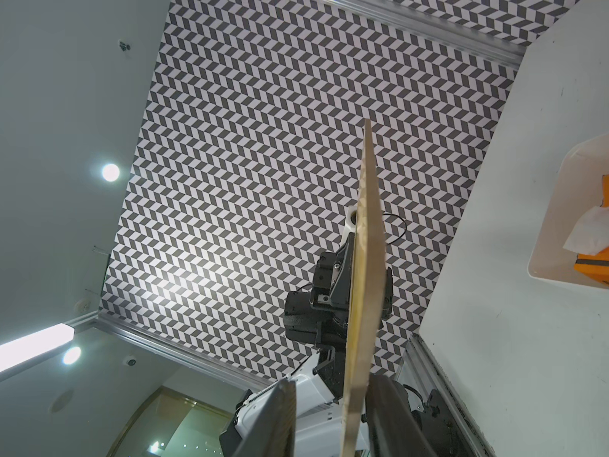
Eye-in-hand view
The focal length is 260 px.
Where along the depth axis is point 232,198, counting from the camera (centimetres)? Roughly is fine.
Around 69 centimetres

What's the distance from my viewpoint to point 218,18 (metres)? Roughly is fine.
Around 0.67 metres

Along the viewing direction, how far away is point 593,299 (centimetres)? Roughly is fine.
Around 25 centimetres

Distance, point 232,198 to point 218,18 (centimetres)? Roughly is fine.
Around 43 centimetres

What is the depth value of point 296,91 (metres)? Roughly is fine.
Around 0.66 metres

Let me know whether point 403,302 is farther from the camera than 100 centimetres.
No

